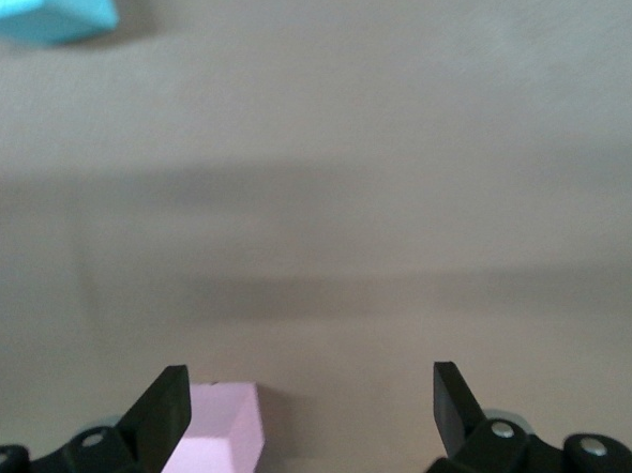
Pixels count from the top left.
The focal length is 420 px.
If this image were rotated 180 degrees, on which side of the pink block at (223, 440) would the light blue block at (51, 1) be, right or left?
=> right
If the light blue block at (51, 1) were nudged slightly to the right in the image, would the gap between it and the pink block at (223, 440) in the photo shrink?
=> yes
